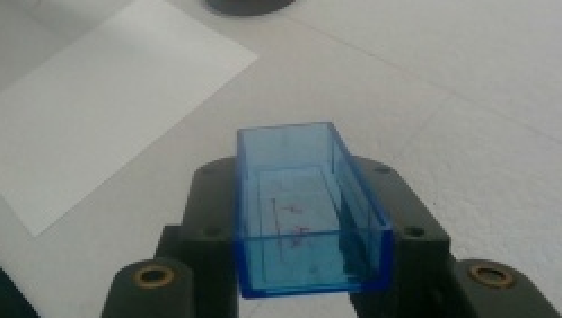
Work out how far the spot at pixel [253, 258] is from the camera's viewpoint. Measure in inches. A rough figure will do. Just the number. 3
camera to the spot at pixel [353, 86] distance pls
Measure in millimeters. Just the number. 250
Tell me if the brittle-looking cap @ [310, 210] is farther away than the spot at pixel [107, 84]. no
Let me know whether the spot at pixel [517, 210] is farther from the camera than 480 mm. no
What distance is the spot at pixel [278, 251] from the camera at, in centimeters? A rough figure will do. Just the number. 8
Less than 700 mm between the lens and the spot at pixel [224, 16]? yes
